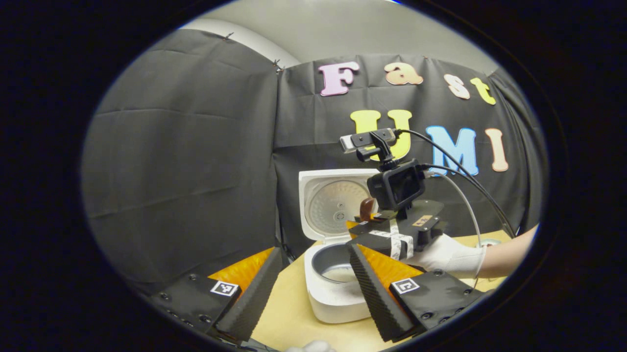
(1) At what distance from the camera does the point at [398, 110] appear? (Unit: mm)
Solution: 756 mm.
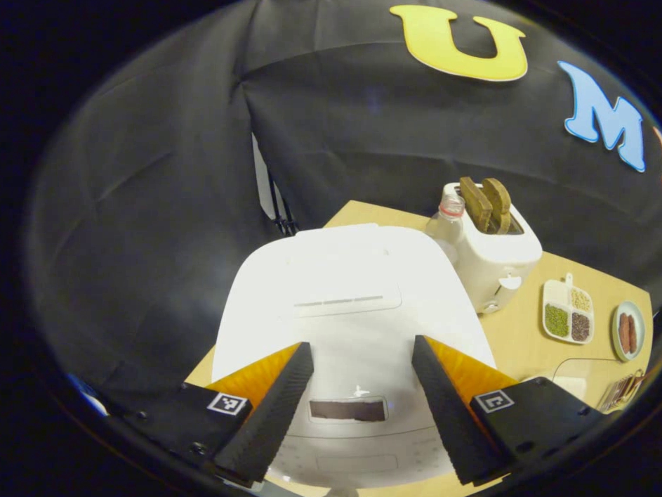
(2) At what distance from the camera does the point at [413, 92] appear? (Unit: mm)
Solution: 399 mm.
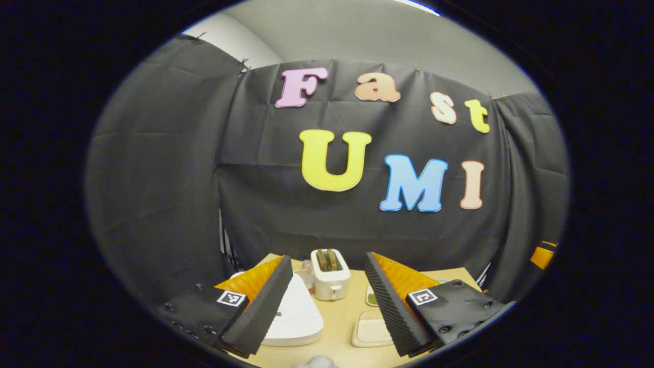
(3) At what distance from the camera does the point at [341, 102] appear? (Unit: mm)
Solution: 788 mm.
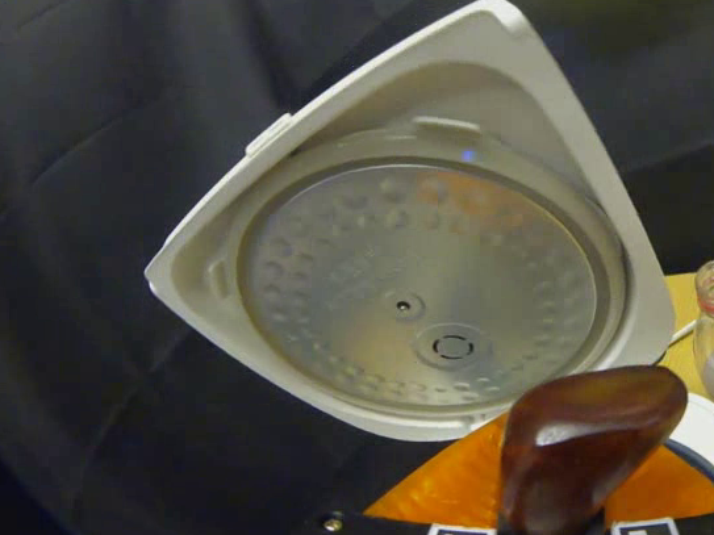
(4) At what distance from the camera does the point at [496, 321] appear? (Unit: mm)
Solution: 187 mm.
